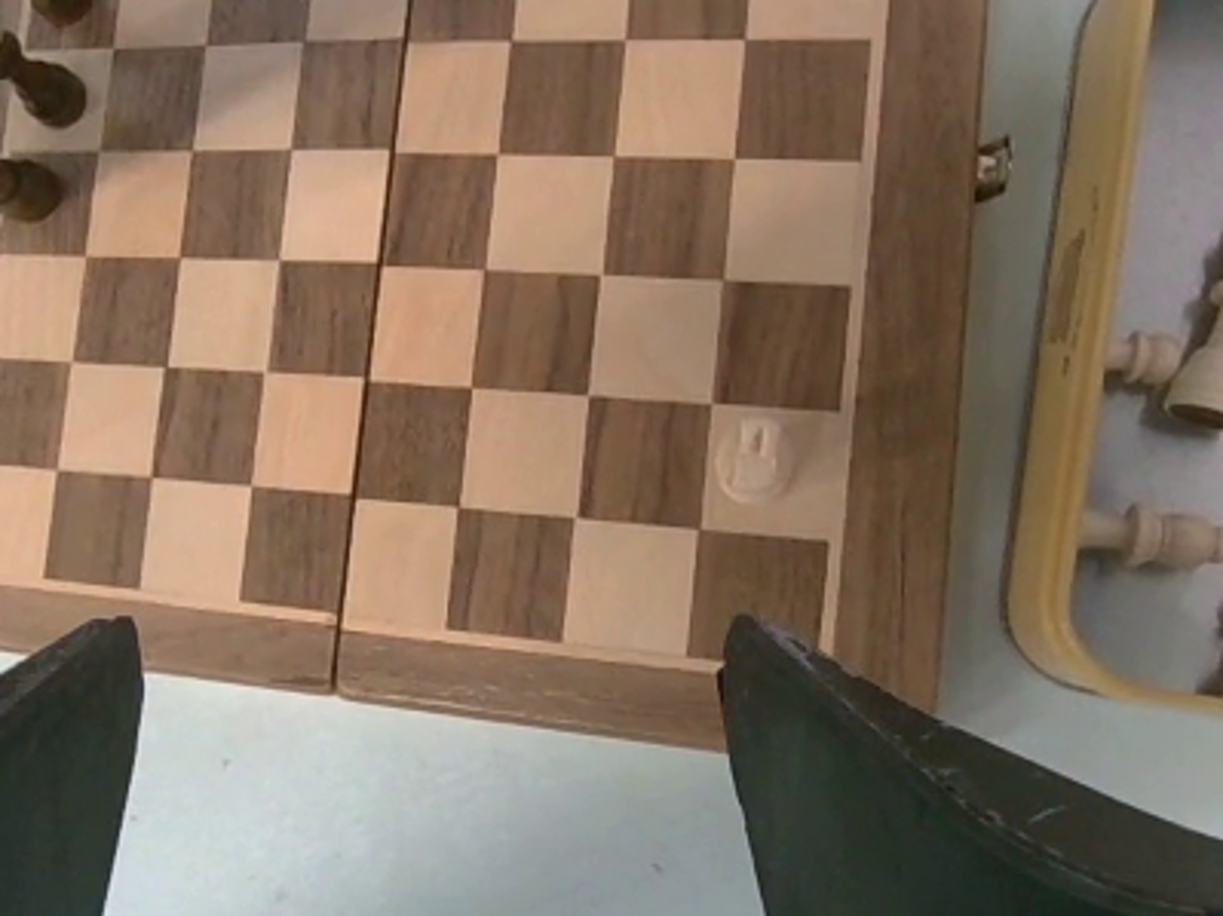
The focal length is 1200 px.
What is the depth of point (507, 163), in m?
0.31
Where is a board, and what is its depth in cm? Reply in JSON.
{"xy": [522, 151], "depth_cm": 30.5}
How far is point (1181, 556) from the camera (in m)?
0.27
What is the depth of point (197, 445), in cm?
32.1
